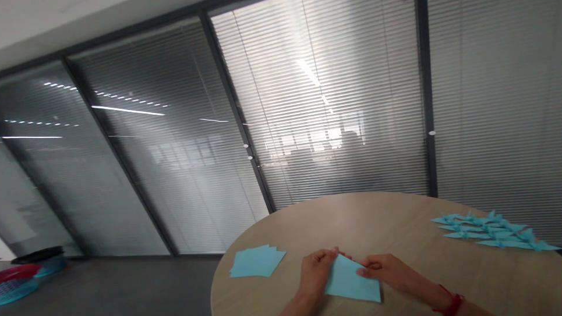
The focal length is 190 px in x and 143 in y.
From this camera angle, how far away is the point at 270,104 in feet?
4.051

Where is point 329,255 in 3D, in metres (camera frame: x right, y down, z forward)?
(0.099, 0.269, 0.347)

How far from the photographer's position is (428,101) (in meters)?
0.935

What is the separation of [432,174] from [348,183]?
1.686ft

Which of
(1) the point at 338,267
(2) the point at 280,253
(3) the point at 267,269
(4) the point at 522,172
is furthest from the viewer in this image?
(4) the point at 522,172

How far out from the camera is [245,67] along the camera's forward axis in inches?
49.21

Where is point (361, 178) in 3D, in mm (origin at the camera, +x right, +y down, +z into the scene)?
(526, 178, 1133)

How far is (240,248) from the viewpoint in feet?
1.968

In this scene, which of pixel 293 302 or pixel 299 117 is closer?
pixel 293 302

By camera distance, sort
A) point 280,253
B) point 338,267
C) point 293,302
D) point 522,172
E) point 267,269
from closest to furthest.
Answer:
1. point 293,302
2. point 338,267
3. point 267,269
4. point 280,253
5. point 522,172

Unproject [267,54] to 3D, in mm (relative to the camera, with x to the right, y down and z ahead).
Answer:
(-58, -769, 1165)

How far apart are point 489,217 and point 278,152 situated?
1164 mm

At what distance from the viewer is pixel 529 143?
30.33 inches

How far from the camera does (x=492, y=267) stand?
29.0cm

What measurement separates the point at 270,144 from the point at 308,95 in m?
0.475

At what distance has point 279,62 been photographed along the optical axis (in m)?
1.161

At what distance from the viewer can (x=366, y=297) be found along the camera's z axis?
0.904ft

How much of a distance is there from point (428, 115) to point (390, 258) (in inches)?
42.04

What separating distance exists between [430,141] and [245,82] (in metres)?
1.198

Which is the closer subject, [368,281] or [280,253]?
[368,281]

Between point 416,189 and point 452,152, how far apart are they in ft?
1.149

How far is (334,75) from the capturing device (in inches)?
41.62

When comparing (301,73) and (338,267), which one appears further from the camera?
(301,73)
